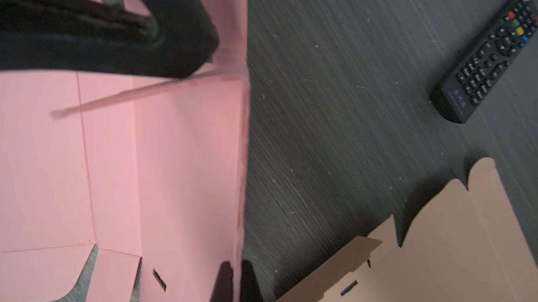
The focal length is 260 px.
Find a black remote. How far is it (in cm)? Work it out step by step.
Pixel: (463, 90)
Endpoints: (473, 44), (505, 70)
Apparent span = sqrt((505 - 473)^2 + (70 - 44)^2) = 41 px
Physical span: about 4.3 cm
Distance = focal length * physical span / apparent span = 260 * 4.3 / 41 = 27.3 cm
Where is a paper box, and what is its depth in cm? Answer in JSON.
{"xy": [13, 183], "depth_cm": 19.4}
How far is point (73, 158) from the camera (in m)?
0.20
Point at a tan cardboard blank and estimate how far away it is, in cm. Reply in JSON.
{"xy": [432, 296], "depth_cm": 27.2}
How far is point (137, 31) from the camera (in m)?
0.07
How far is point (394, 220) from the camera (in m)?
0.26
